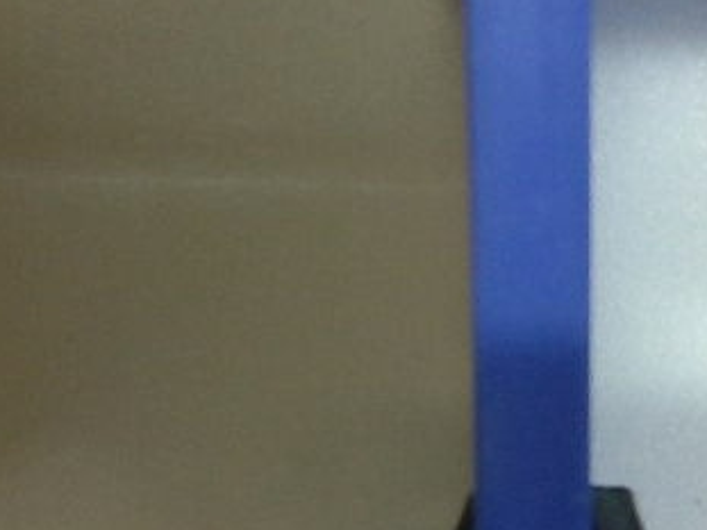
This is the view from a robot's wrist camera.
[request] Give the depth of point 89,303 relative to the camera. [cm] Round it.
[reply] 26 cm
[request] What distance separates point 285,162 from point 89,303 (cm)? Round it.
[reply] 6 cm
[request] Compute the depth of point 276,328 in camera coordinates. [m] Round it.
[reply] 0.25 m
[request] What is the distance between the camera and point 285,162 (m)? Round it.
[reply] 0.24 m
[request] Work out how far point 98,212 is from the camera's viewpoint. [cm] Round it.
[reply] 25 cm
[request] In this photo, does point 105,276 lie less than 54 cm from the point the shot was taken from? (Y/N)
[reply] Y
